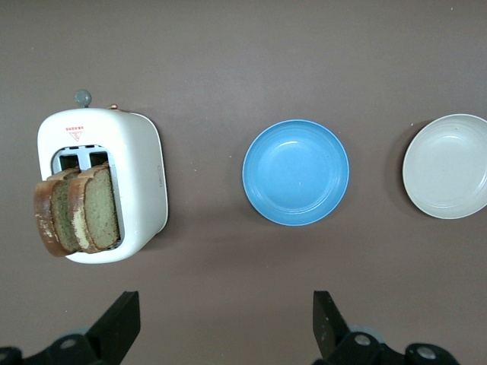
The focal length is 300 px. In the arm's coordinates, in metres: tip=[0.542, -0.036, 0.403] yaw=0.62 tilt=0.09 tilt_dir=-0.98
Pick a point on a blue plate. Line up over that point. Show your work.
Blue plate: at (294, 171)
Going straight down, the gripper lands at: (241, 179)
Gap right in the image ≈ 0.103 m
Gap up in the image ≈ 0.015 m
Image right, in the arm's axes = (cos(yaw), sin(yaw)) = (cos(0.62), sin(0.62)) = (0.814, 0.581)
Image up, in the arm's axes = (-sin(yaw), cos(yaw)) = (-0.581, 0.814)
Move = gap right * image right + gap up * image up = 0.103 * (0.814, 0.581) + 0.015 * (-0.581, 0.814) = (0.075, 0.072) m
New position = tip + move = (0.542, -0.036) + (0.075, 0.072) = (0.617, 0.036) m
Distance to move = sqrt(0.075^2 + 0.072^2) = 0.104 m
Already lined up (within 0.02 m)? 0.104 >= 0.02, so no
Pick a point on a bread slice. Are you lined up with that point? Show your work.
Bread slice: at (53, 217)
Going straight down, the gripper lands at: (241, 179)
Gap right in the image ≈ -0.219 m
Gap up in the image ≈ -0.004 m
Image right, in the arm's axes = (cos(yaw), sin(yaw)) = (cos(0.62), sin(0.62)) = (0.814, 0.581)
Image up, in the arm's axes = (-sin(yaw), cos(yaw)) = (-0.581, 0.814)
Move = gap right * image right + gap up * image up = -0.219 * (0.814, 0.581) + (-0.004) * (-0.581, 0.814) = (-0.176, -0.130) m
New position = tip + move = (0.542, -0.036) + (-0.176, -0.130) = (0.366, -0.166) m
Distance to move = sqrt((-0.176)^2 + (-0.130)^2) = 0.219 m
Lined up (within 0.02 m)? 0.219 >= 0.02, so no
